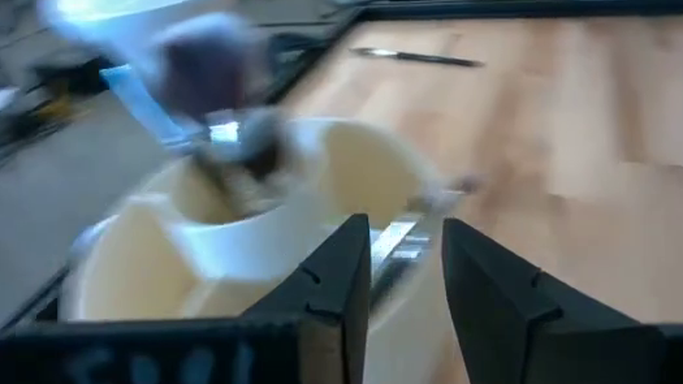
How far should I advance the hand so its fingertips are level with the organiser at pixel (254,236)? (Unit: cm) Round it. Use a full sentence. -> In the pointing direction, the distance still to close between the jaws and the organiser at pixel (254,236) is 3 cm.
In which lateral direction, left or right, does the organiser at pixel (254,236) sit relative to the gripper? Use a full sentence. -> The side of the gripper that the organiser at pixel (254,236) is on is the left.
